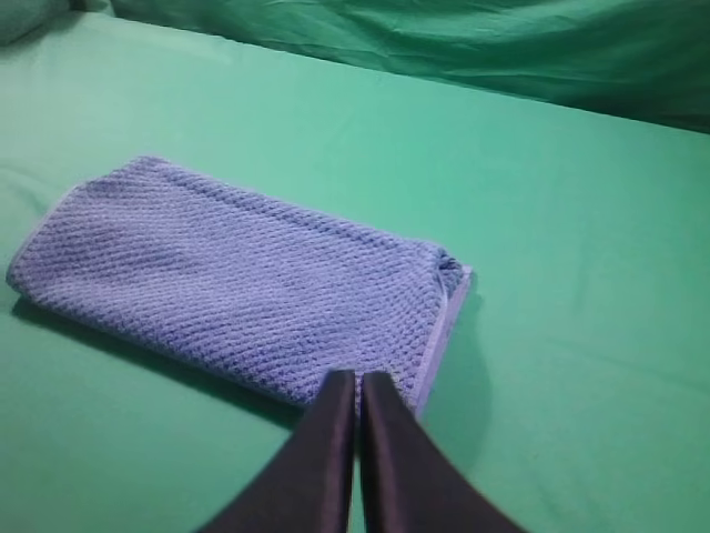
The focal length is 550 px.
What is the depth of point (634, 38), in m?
0.63
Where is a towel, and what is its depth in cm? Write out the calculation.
Location: (270, 293)
Edge pixels: (40, 223), (444, 348)
Apparent size = sqrt((444 - 40)^2 + (348 - 223)^2) = 423 px
Real size: about 39.1 cm
Distance = focal length * real size / apparent size = 550 * 39.1 / 423 = 50.8 cm
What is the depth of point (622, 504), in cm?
37.6
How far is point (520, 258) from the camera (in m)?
0.53
